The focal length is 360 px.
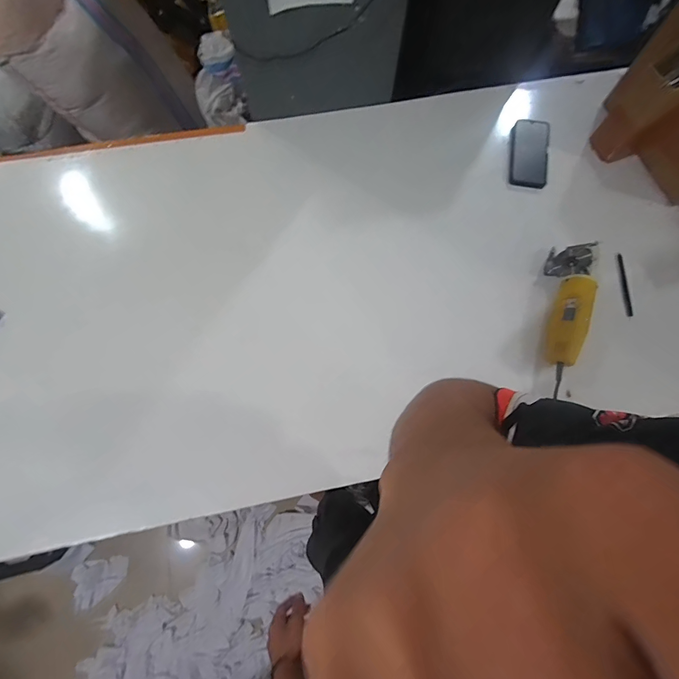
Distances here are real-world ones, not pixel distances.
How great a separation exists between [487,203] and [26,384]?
99.1 cm

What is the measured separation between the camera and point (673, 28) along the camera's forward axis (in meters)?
0.657

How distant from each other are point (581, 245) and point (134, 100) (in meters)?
1.472

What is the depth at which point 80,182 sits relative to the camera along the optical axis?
2.557 feet

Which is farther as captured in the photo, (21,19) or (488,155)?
(21,19)

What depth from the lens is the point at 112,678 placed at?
117.0 centimetres

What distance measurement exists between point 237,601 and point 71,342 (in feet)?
3.414

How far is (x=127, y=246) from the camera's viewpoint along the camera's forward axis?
0.837 m

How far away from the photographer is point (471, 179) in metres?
0.809

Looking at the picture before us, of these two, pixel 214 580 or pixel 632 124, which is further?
pixel 214 580

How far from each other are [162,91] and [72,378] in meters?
1.202

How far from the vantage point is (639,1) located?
0.911 m

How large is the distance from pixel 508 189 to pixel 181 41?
63.31 inches

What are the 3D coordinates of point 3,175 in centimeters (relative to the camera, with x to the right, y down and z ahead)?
(-69.4, -33.8, 77.3)

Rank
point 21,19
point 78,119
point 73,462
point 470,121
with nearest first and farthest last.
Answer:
point 73,462 → point 470,121 → point 21,19 → point 78,119

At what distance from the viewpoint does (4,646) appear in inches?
45.98

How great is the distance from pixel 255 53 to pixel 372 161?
11.94 inches

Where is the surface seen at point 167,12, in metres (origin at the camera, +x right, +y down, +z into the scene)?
(-0.692, -1.315, 1.508)

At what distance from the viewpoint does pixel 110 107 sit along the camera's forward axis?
126.1cm

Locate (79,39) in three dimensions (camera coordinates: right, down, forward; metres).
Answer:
(-0.771, -0.891, 1.118)

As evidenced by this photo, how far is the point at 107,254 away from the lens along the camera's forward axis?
32.21 inches

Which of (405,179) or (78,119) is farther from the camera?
(78,119)

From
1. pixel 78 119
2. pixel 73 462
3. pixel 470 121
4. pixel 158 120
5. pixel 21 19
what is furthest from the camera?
pixel 158 120
